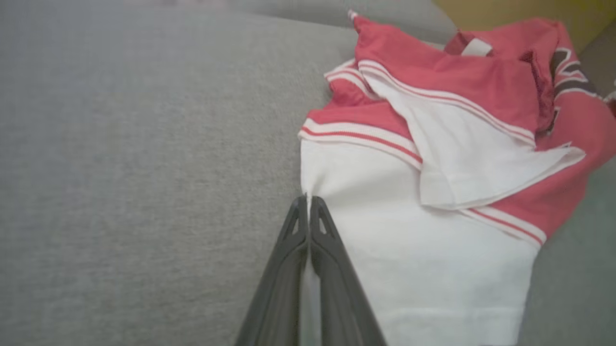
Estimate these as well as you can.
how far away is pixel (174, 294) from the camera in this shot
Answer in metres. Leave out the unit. 0.091
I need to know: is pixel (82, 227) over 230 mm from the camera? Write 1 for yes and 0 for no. 0
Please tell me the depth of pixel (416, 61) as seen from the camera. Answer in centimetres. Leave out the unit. 21.5
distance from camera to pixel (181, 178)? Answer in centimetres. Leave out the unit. 11.8
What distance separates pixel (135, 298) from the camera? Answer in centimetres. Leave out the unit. 8.7
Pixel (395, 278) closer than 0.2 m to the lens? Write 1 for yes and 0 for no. 1
